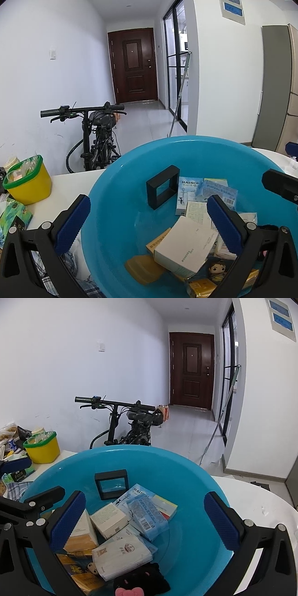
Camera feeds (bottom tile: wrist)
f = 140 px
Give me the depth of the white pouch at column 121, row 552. around 0.143 meters
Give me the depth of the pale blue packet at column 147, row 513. around 0.214 meters
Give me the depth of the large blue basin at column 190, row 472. around 0.249 meters
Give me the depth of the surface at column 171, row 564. around 0.165 meters
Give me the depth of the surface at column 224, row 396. around 2.436 meters
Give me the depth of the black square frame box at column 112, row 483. around 0.308 meters
